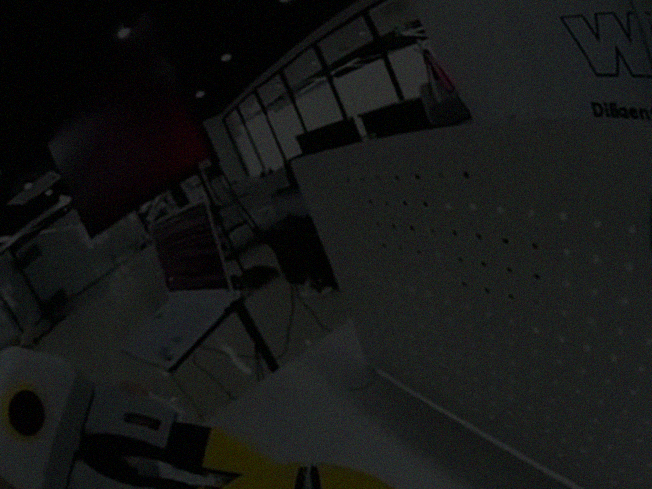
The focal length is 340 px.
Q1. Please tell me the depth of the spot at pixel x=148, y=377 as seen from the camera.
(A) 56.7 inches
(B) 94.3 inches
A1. (B) 94.3 inches

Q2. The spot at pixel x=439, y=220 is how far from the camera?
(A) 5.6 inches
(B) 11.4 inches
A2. (B) 11.4 inches

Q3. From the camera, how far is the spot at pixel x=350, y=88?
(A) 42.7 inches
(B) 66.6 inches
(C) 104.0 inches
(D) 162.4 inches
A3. (D) 162.4 inches

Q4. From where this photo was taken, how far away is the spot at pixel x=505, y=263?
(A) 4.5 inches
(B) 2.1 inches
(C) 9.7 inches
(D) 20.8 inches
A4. (C) 9.7 inches

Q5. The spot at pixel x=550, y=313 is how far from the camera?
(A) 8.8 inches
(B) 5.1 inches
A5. (A) 8.8 inches

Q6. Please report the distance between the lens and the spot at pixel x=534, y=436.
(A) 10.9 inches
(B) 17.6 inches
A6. (A) 10.9 inches

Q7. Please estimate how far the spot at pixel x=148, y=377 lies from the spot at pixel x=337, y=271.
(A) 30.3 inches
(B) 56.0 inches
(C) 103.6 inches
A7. (C) 103.6 inches

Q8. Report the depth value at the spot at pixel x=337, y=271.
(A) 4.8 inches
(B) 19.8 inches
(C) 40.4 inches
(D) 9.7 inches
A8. (B) 19.8 inches

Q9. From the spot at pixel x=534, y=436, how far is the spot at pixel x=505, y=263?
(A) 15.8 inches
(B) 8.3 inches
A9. (B) 8.3 inches

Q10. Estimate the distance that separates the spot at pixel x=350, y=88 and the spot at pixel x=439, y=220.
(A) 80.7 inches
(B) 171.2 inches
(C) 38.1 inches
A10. (B) 171.2 inches

